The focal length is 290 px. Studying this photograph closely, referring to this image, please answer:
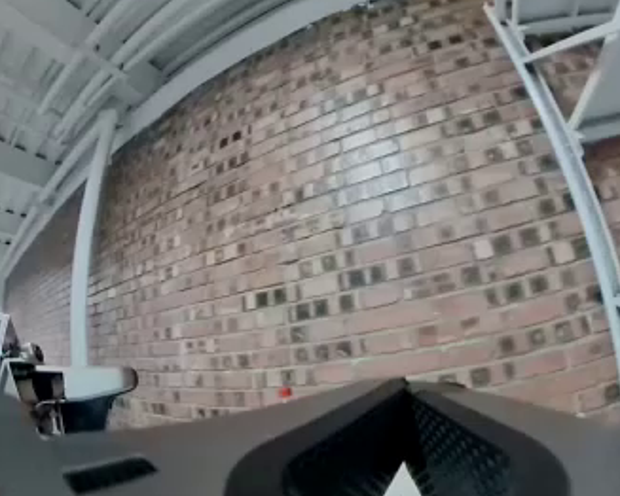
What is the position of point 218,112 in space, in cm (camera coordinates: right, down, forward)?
(-44.6, -61.4, 129.2)

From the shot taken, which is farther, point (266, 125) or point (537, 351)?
point (266, 125)

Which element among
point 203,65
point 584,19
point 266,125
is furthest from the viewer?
point 203,65

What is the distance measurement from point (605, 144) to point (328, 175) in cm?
81.5

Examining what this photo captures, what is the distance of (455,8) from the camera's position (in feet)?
2.492

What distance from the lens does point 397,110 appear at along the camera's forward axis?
0.800 metres

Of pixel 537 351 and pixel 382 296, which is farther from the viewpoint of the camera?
pixel 382 296

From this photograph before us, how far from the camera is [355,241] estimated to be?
2.598ft

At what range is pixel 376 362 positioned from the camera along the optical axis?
0.698 meters

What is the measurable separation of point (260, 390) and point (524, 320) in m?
0.788

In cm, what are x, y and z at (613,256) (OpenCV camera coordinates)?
(62.2, 2.6, 37.7)

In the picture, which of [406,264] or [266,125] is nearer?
[406,264]

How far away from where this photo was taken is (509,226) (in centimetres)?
57.2

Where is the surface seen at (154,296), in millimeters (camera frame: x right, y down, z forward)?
(-697, 211, 1278)

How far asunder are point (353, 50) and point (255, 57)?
1.812 feet

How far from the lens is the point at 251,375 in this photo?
908 millimetres

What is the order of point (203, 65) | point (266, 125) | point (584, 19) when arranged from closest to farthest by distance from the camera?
1. point (584, 19)
2. point (266, 125)
3. point (203, 65)

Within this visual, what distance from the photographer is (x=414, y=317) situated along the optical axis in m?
0.666

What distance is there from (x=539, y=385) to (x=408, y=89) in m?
0.924

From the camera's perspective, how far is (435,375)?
612mm

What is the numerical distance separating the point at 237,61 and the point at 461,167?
4.132 ft

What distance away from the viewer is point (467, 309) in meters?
0.597

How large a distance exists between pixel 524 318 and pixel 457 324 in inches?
6.33
